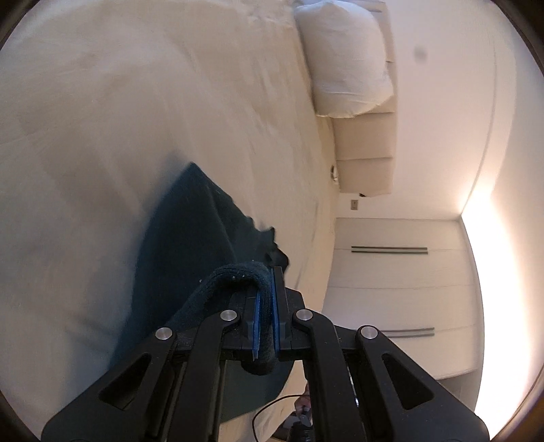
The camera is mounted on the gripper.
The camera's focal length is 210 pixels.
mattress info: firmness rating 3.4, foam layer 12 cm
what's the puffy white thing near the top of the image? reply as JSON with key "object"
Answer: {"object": "pillow"}
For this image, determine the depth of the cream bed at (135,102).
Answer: 114 mm
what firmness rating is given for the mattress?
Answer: The mattress firmness rating is 3.4.
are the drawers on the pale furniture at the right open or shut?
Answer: The drawers are shut.
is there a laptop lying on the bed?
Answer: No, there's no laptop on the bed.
